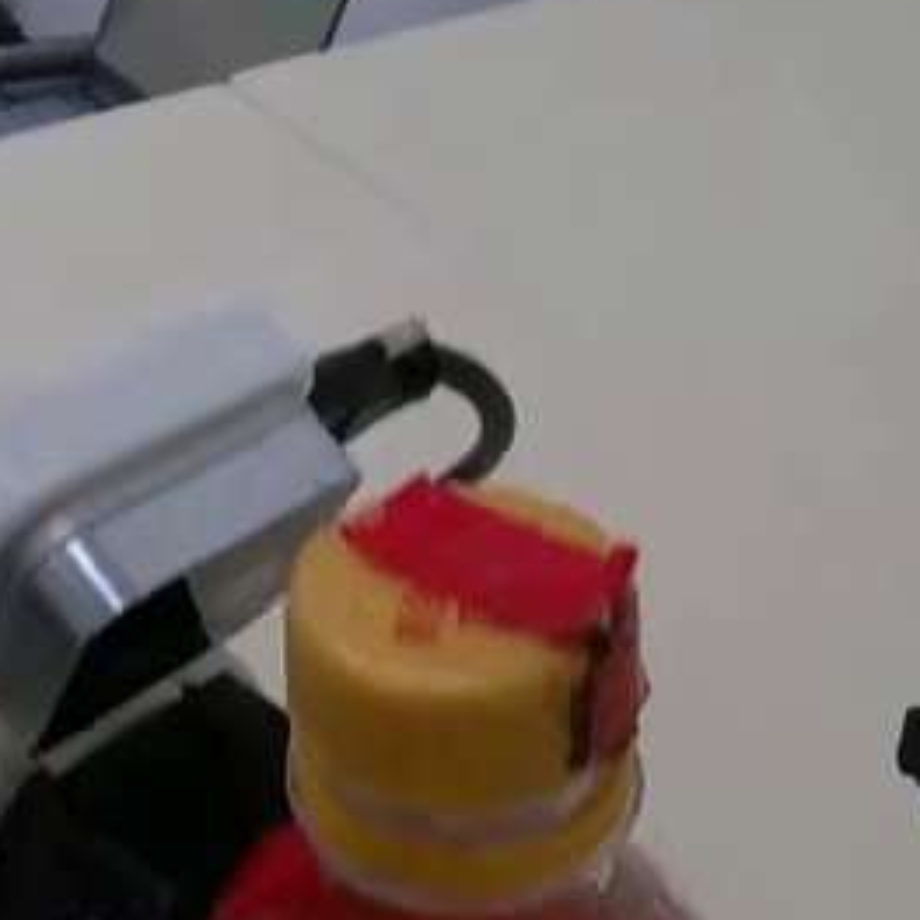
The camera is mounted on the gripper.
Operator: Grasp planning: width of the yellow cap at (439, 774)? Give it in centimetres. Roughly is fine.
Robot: That'd be about 3 cm.
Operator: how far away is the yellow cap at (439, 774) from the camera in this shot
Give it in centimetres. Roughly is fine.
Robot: Maybe 10 cm.
